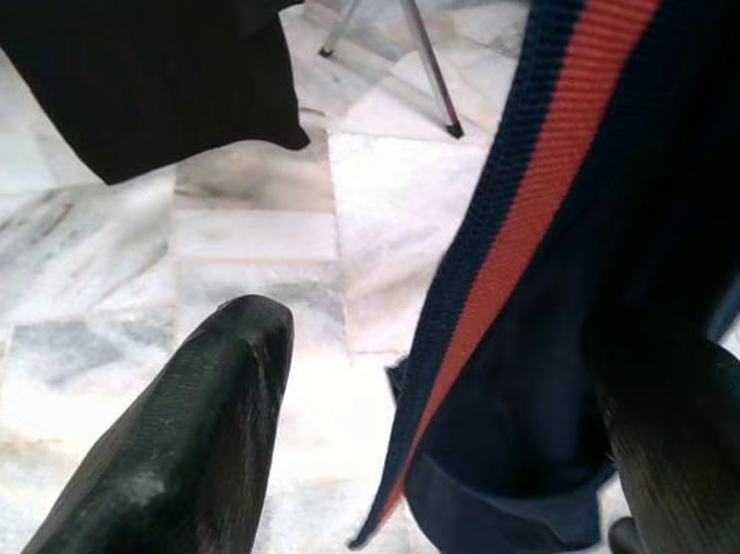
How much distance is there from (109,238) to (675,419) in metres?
1.051

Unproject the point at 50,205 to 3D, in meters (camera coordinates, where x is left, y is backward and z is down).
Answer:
(0.578, -1.041, -0.130)

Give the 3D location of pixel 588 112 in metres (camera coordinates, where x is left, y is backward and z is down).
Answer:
(-0.025, -0.063, -0.019)

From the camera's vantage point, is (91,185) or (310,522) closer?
(310,522)

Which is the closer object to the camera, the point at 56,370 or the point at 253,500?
the point at 253,500

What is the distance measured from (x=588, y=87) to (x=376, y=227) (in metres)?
0.935

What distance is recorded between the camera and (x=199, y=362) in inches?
2.80

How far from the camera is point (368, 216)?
3.304 ft

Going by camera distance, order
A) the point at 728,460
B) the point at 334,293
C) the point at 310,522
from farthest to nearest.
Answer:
the point at 334,293, the point at 310,522, the point at 728,460

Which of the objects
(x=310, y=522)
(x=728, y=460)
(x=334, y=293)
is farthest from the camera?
(x=334, y=293)

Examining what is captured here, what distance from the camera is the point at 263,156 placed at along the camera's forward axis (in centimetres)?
109.2

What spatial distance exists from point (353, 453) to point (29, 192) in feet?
2.549

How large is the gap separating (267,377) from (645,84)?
64 mm

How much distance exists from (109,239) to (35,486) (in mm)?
414

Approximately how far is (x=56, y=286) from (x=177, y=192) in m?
0.258

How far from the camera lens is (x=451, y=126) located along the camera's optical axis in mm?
1115

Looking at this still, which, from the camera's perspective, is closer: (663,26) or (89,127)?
(663,26)

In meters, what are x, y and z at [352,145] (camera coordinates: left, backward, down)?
(0.034, -1.108, -0.259)

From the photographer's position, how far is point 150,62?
33.76 inches

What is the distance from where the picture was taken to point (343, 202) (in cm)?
102.6

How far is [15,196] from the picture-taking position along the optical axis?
1055 millimetres

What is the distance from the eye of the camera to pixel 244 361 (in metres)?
0.074

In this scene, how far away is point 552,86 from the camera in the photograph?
0.190ft
